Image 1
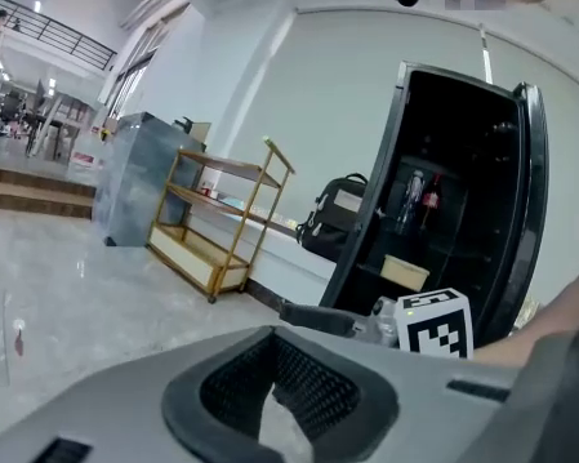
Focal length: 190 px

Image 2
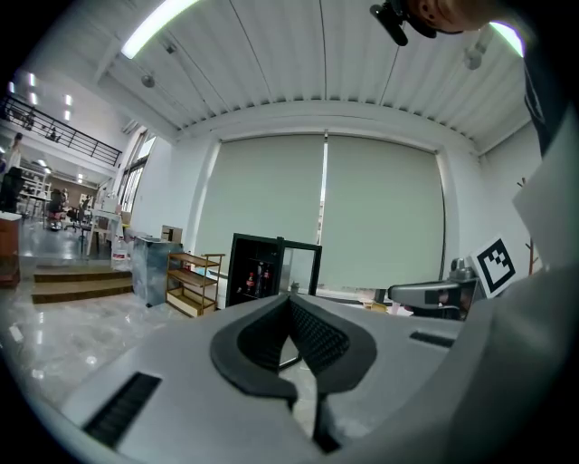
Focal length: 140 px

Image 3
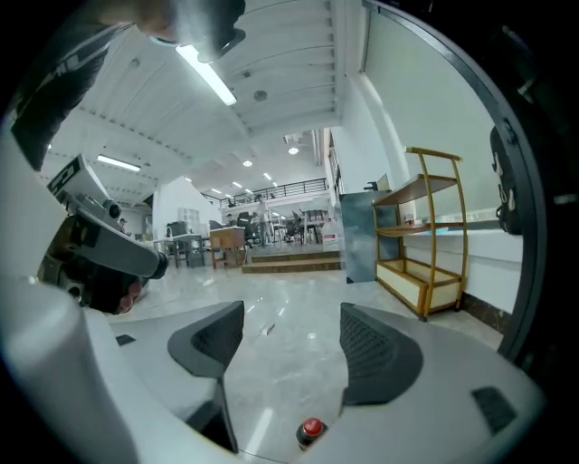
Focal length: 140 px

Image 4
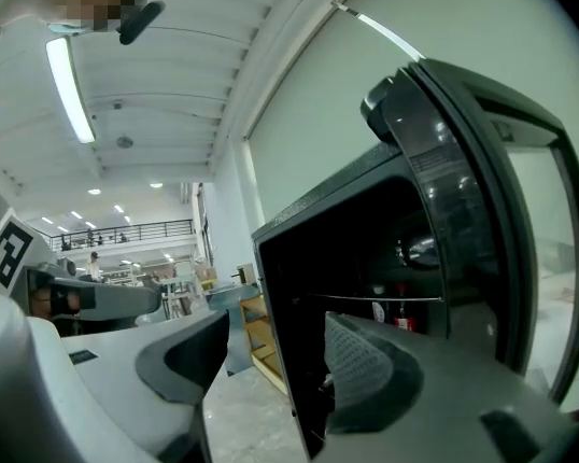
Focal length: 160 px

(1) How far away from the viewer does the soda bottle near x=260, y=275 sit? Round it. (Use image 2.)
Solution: 115 cm.
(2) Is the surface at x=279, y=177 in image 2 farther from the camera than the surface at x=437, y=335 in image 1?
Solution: Yes.
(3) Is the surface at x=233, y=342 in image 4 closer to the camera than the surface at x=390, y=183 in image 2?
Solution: Yes.
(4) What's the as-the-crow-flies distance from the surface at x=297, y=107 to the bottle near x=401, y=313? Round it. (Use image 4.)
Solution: 150 cm.
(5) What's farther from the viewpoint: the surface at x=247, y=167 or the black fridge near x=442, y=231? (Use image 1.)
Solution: The surface at x=247, y=167.
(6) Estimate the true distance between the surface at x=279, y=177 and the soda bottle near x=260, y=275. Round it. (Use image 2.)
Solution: 124 cm.
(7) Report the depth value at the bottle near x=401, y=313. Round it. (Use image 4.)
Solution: 34 cm.
